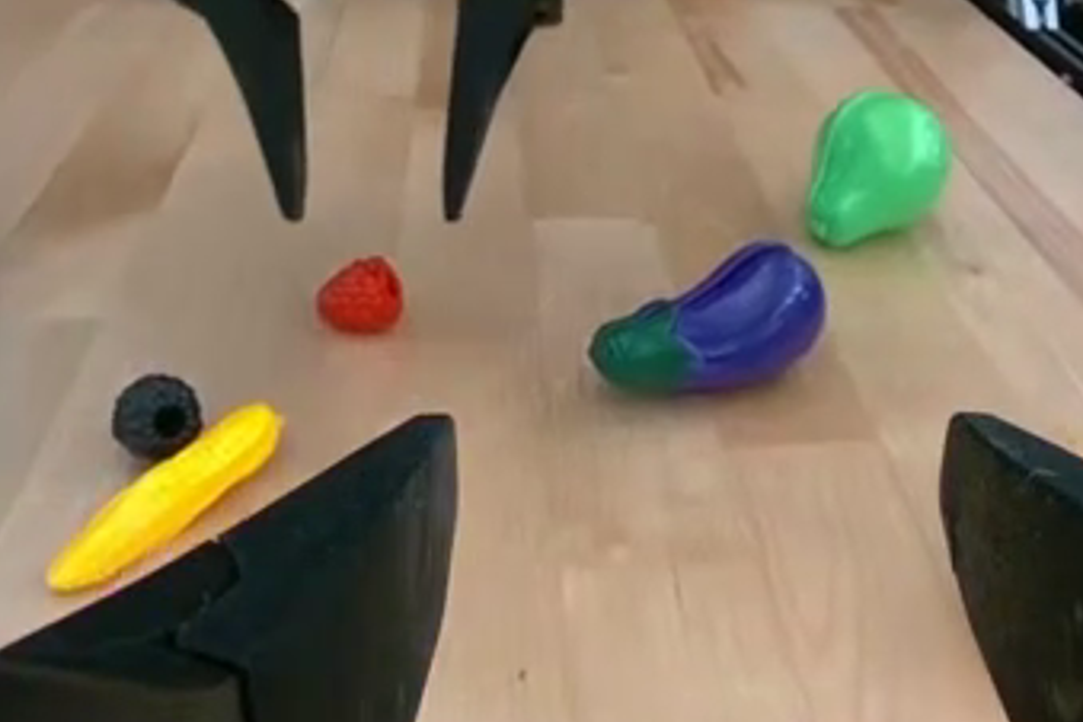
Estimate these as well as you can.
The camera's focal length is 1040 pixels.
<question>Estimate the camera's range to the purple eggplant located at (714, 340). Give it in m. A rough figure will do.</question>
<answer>Somewhere near 0.29 m.</answer>
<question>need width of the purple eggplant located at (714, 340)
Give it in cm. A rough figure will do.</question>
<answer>The purple eggplant located at (714, 340): about 3 cm.</answer>
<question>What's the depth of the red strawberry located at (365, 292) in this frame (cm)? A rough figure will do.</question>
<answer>I'd say 32 cm.</answer>
